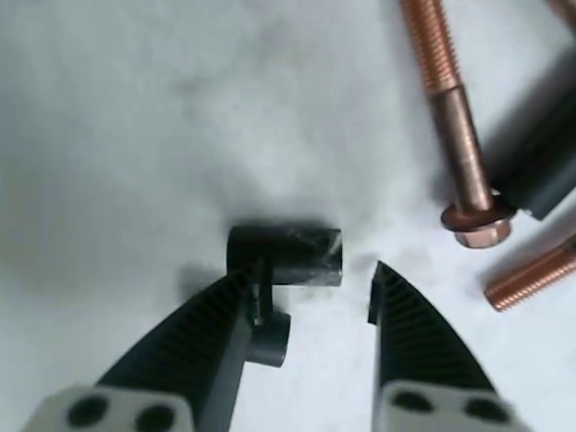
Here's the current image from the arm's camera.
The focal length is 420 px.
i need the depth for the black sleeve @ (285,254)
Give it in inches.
5.0 inches
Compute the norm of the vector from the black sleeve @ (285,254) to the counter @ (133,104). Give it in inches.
2.4 inches
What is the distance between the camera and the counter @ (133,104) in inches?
4.7 inches
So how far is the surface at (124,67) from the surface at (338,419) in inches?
5.7 inches
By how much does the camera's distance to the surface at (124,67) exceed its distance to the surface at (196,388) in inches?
1.2 inches
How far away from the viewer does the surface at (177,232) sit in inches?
5.3 inches
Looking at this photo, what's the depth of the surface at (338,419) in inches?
6.4 inches
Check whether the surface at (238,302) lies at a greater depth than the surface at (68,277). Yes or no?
no
